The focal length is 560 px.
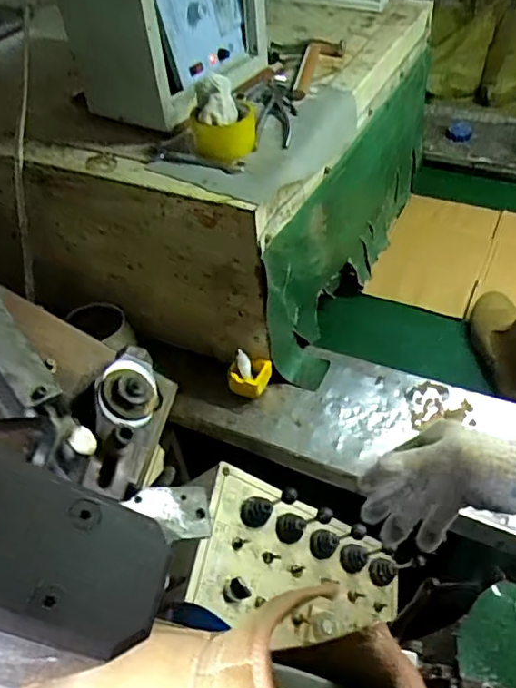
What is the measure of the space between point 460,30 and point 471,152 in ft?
3.125

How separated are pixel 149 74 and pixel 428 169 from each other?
0.851 meters

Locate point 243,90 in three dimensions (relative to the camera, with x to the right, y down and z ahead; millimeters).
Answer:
(-24, -438, 1004)

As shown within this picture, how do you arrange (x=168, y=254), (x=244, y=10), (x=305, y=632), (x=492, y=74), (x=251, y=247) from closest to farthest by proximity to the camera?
(x=305, y=632)
(x=251, y=247)
(x=168, y=254)
(x=244, y=10)
(x=492, y=74)

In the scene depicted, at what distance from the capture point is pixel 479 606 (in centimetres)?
39.8

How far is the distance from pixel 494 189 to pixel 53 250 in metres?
1.070

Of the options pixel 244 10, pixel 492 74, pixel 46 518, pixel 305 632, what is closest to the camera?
pixel 46 518

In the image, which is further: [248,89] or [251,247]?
[248,89]

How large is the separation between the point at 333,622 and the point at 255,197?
1.894ft

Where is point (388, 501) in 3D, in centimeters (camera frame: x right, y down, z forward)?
(12.7, 15.4, 53.7)

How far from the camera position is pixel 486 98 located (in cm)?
220.1

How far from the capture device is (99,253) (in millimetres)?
966

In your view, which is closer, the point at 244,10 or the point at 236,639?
the point at 236,639

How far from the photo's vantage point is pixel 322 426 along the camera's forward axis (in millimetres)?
919

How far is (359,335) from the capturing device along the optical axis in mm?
1131

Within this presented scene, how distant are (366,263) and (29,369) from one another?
3.171 feet

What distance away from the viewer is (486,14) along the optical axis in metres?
2.164

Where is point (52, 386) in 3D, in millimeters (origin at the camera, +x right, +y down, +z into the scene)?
(-131, 28, 372)

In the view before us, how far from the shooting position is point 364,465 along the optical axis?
86.5 cm

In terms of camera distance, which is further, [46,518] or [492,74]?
[492,74]

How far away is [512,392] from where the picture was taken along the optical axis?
0.982m

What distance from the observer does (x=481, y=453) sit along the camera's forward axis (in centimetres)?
46.1

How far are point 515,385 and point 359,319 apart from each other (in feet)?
1.073
